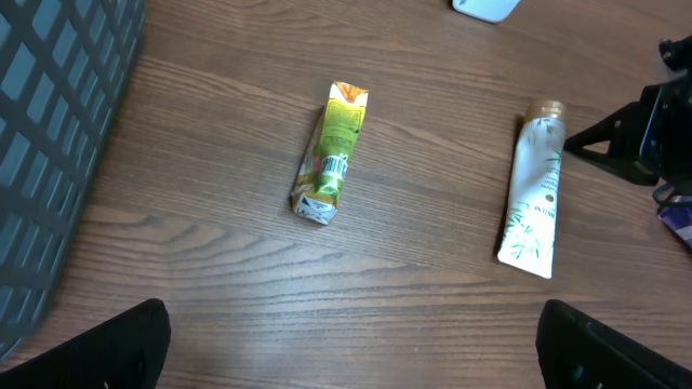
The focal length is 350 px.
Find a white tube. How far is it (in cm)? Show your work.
Location: (527, 246)
Edge pixels: (511, 185), (557, 190)
Size in the image = √((557 - 511)² + (190 - 185)²) = 46 px
Physical size ≈ 5.1 cm
Distance from the camera = focal length · physical size / size in the image = 350 · 5.1 / 46 = 38.8 cm
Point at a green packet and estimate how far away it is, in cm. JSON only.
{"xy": [316, 195], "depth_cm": 31.0}
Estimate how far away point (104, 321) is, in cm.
28.3
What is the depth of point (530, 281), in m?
0.40
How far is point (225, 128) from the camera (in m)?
0.36
